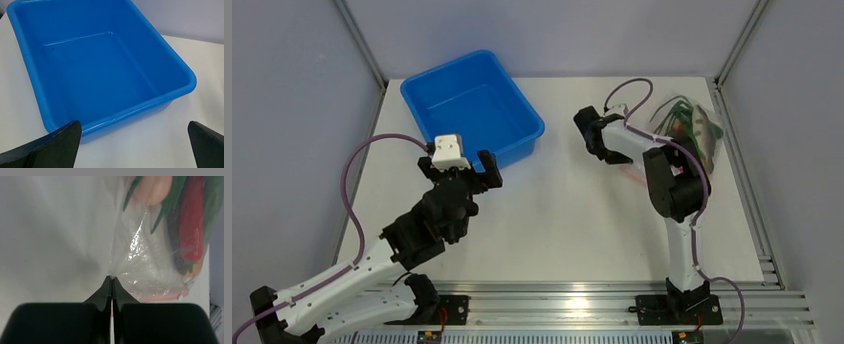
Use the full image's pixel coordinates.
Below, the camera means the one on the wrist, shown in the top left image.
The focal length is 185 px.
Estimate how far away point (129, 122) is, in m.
0.438
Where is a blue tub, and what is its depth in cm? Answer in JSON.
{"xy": [181, 66], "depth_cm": 40.6}
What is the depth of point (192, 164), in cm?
41.9
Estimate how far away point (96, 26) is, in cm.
56.7
